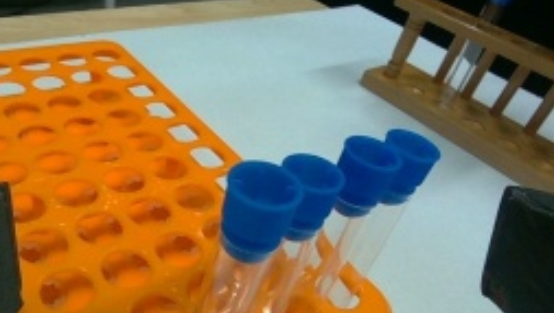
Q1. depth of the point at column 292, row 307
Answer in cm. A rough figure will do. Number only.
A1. 17

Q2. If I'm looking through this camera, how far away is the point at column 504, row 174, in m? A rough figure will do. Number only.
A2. 0.40

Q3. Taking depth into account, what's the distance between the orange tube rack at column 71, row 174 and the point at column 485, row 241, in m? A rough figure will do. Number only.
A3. 0.26

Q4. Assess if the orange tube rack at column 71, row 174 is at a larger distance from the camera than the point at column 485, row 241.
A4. nope

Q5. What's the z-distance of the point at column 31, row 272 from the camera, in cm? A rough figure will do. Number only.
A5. 15

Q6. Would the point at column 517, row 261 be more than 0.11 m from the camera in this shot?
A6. nope

